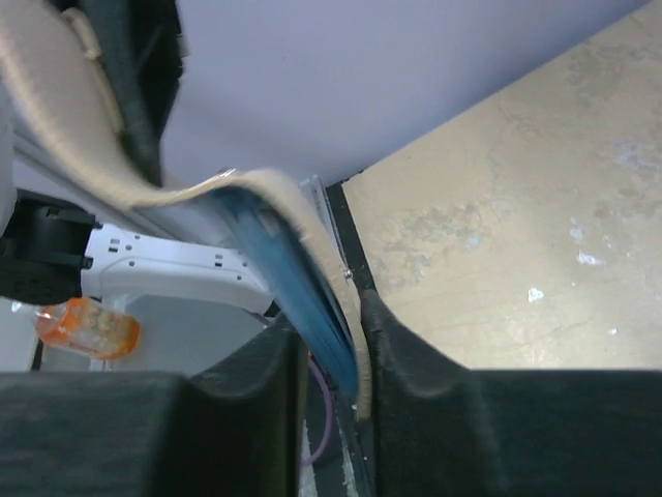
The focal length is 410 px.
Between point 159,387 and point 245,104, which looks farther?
point 245,104

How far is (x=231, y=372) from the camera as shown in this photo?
77 mm

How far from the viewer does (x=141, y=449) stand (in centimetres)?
3.3

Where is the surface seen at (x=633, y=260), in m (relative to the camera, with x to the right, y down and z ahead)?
(0.322, 0.007, 0.437)

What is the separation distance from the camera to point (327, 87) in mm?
627

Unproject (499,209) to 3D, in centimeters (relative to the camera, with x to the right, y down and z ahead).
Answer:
(21.9, -6.0, 55.0)

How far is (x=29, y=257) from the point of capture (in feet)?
1.186

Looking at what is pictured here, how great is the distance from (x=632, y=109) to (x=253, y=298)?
539mm

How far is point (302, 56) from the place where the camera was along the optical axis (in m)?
0.583

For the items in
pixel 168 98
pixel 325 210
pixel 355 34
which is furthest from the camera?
pixel 325 210

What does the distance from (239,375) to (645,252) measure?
0.505 metres

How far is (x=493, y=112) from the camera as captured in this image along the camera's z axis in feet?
2.087

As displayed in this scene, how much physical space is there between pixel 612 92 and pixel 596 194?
16.7 centimetres

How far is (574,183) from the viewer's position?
513mm

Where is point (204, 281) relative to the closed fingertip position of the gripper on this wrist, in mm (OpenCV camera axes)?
(-142, 13, 287)

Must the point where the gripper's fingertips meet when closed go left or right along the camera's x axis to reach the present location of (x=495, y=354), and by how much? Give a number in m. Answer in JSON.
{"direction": "right", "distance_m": 0.182}

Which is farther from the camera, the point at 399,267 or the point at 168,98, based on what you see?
the point at 399,267

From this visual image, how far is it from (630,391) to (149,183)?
12.8 cm

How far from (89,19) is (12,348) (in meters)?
3.085

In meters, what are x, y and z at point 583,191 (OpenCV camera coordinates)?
(0.307, -0.079, 0.503)

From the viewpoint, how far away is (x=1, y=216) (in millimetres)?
334

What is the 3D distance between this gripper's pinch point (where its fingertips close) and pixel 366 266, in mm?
472

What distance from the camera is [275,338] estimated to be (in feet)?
0.322

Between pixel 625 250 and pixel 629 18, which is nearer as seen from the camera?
pixel 625 250

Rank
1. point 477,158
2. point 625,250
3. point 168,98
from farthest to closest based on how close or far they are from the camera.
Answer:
point 477,158
point 625,250
point 168,98

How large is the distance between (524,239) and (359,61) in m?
0.350

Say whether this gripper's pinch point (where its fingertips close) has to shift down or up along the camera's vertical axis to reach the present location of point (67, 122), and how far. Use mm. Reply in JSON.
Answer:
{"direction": "up", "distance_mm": 47}
